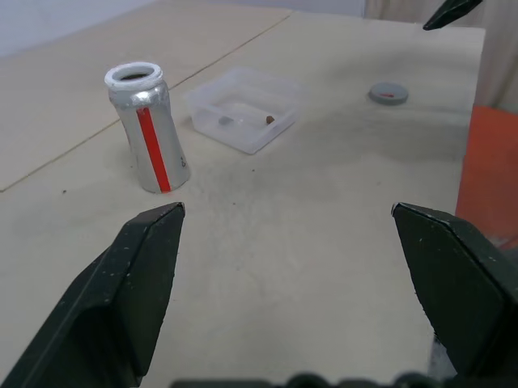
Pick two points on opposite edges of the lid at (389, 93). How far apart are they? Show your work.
Physical span ≈ 5.0 cm
Edge pixels: (368, 92), (408, 95)
Apparent span = √((408 − 368)² + (95 − 92)²) = 40 px
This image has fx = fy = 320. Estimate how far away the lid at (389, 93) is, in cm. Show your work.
Depth = focal length × physical span ÷ apparent span = 320 × 5.0 ÷ 40 = 40.0 cm
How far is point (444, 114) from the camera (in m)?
0.381
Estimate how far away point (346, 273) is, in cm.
23.1
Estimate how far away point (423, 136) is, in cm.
34.9
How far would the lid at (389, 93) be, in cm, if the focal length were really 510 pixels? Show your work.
Depth = focal length × physical span ÷ apparent span = 510 × 5.0 ÷ 40 = 63.8 cm
